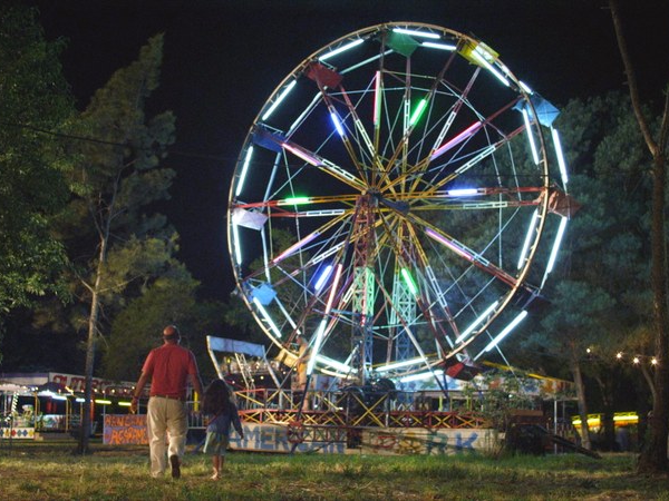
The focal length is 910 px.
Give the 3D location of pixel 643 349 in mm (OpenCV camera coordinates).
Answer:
(9364, 2988, 27786)

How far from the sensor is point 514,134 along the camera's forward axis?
23.5 m

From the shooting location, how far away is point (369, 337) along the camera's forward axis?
2316 centimetres

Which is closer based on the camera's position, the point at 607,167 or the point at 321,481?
the point at 321,481

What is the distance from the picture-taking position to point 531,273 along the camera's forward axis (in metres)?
29.6

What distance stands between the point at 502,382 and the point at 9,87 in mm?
12786

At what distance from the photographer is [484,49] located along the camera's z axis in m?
23.1

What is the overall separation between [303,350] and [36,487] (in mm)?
15821

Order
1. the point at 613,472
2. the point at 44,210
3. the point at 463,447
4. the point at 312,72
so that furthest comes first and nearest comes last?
the point at 312,72 > the point at 463,447 > the point at 44,210 > the point at 613,472

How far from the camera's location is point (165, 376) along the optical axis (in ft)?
31.6

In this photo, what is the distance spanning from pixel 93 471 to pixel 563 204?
1466cm

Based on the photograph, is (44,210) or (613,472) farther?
(44,210)

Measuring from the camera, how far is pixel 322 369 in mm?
25080

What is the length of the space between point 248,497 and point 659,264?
23.9 ft

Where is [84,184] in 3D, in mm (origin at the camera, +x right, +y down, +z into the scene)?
(-6618, -1754, 23808)

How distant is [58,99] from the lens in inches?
587

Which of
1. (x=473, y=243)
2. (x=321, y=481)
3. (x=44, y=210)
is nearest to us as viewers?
(x=321, y=481)

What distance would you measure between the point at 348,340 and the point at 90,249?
1184 cm

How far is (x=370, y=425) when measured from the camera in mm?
21380

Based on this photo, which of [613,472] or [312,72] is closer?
[613,472]

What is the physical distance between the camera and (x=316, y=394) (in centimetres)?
2287

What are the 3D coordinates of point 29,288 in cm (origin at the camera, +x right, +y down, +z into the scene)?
(-554, 70, 1632)

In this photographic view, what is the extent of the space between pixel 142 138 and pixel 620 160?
14.6 metres
